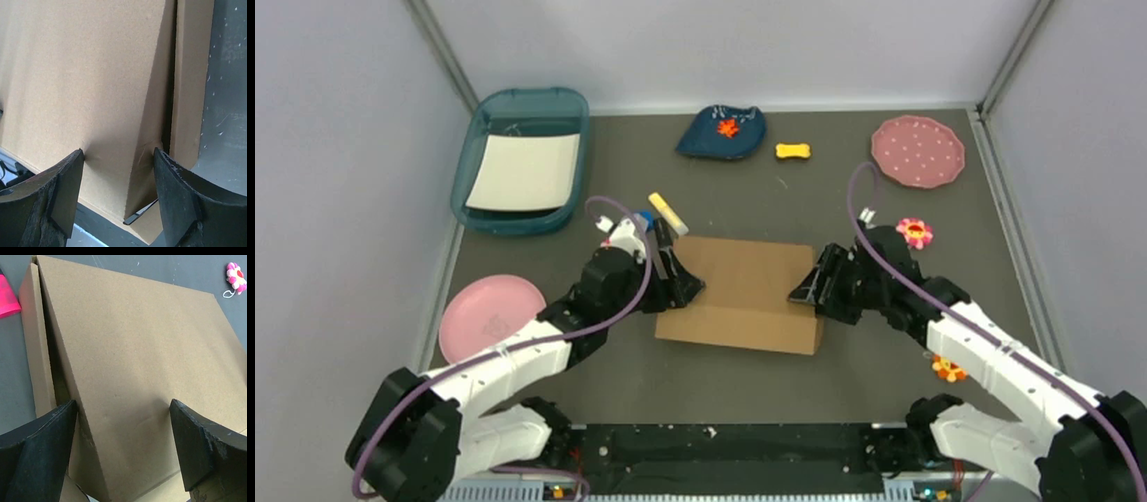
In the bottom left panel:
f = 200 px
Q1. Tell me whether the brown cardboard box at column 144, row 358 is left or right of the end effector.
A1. Right.

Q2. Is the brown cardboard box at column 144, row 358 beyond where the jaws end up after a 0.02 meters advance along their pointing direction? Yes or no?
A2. Yes.

